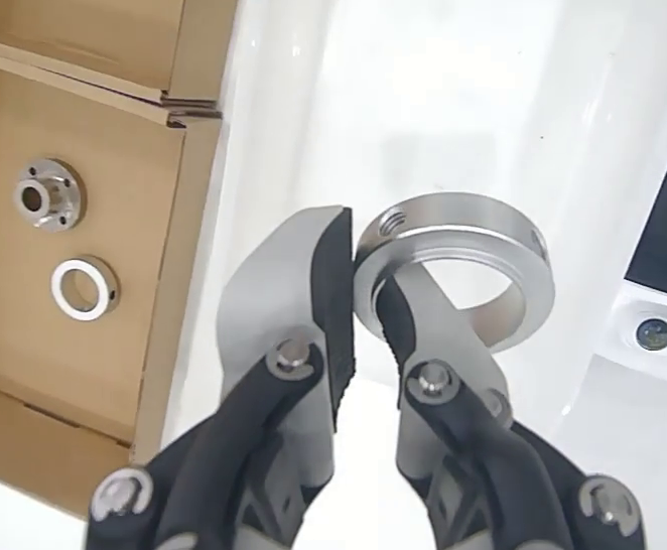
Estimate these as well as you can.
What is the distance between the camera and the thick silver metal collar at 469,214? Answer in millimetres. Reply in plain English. It's about 115 millimetres away.
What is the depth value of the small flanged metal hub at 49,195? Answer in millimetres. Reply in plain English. The small flanged metal hub at 49,195 sits about 356 millimetres away.
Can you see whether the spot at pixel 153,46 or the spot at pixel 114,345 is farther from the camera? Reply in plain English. Looks like the spot at pixel 114,345.
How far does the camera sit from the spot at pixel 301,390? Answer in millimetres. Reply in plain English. I'd say 82 millimetres.
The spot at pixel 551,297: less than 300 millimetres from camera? yes
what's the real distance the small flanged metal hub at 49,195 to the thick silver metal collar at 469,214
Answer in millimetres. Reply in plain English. I get 342 millimetres.
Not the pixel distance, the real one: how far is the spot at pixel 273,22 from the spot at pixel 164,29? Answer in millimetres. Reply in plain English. Roughly 78 millimetres.
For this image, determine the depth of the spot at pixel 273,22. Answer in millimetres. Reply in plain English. The spot at pixel 273,22 sits about 303 millimetres away.
